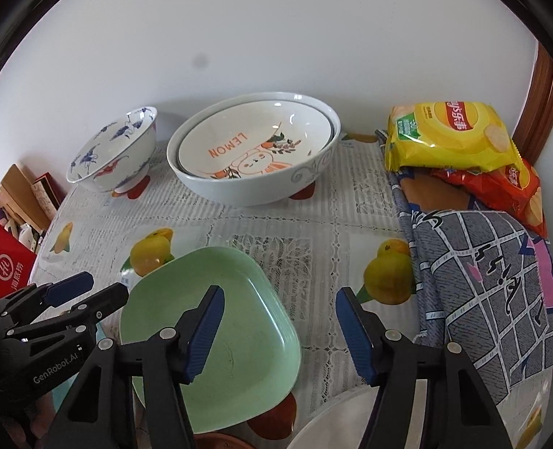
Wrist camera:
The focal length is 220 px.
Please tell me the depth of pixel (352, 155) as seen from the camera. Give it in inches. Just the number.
11.3

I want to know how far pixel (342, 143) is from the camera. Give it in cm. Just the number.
30.4

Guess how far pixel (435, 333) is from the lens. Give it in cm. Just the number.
12.5

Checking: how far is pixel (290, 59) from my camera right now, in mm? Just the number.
257

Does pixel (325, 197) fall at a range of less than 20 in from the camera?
yes

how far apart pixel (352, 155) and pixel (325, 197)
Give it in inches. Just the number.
3.7

